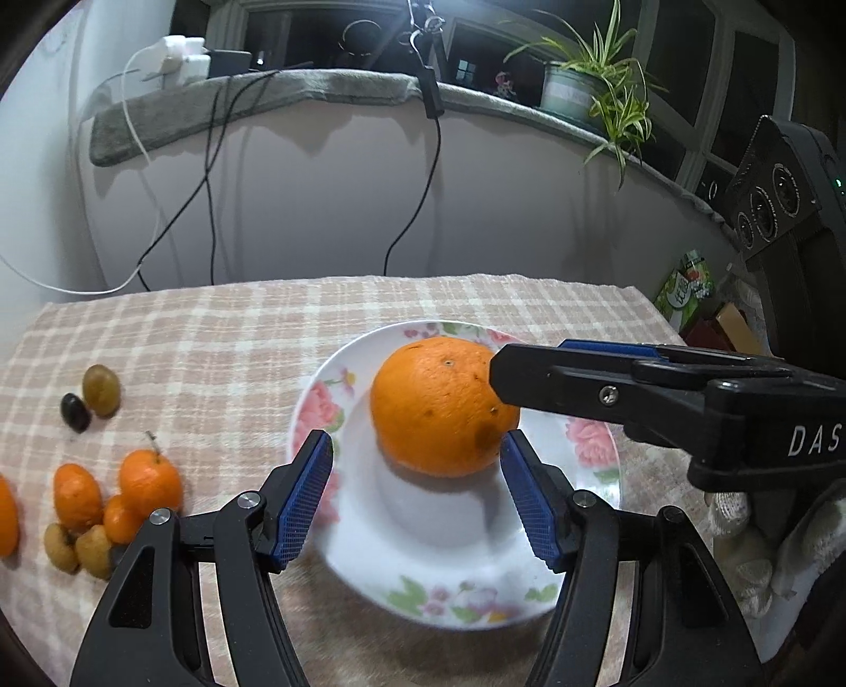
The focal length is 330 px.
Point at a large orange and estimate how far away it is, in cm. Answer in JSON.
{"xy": [441, 407], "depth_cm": 13.3}
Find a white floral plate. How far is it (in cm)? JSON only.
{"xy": [450, 554], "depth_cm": 13.5}
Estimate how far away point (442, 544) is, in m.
0.140
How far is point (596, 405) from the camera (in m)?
0.075
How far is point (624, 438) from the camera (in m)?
0.212
